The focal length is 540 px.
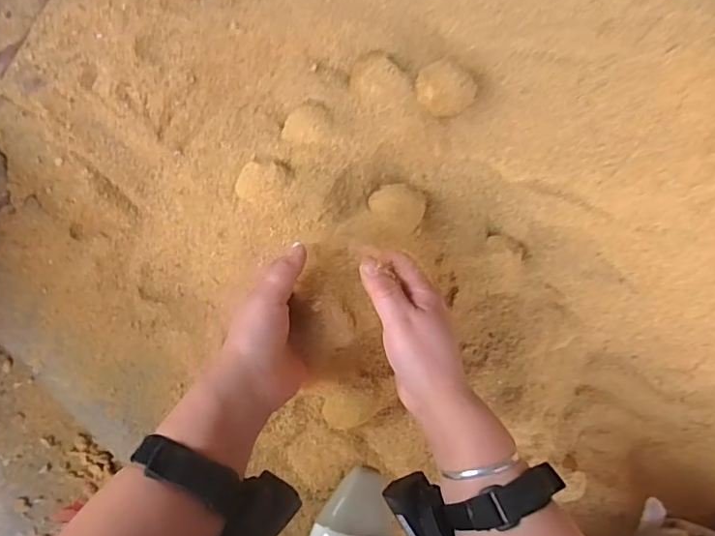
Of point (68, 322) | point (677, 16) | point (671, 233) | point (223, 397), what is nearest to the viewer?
point (223, 397)

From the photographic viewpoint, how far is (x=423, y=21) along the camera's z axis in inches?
22.43

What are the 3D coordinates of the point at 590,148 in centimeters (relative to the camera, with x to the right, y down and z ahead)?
(22.8, -11.6, 58.6)

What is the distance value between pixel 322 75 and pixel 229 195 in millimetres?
152

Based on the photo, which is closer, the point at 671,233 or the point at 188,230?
the point at 188,230

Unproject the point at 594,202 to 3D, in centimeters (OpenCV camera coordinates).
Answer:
(23.4, -6.2, 58.7)

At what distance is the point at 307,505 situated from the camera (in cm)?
54.0

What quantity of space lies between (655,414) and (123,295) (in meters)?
0.60

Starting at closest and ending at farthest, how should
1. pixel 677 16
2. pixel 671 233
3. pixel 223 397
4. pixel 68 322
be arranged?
pixel 223 397, pixel 68 322, pixel 677 16, pixel 671 233

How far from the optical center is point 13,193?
0.48m

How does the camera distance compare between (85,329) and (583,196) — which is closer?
(85,329)

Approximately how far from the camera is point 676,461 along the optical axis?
62.9 centimetres

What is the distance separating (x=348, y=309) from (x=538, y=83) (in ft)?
1.02

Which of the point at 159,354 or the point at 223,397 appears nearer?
the point at 223,397

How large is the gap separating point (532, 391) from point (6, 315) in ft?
1.71

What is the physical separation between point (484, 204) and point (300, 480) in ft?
1.11

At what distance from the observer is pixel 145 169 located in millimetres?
523

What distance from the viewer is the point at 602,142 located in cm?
58.1

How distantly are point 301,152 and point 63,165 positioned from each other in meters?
0.23

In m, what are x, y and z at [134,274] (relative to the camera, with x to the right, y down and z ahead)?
(-0.219, 0.007, 0.508)

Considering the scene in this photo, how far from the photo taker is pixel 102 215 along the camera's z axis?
501 millimetres

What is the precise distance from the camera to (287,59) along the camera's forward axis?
55.4 cm

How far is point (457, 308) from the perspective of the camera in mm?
551
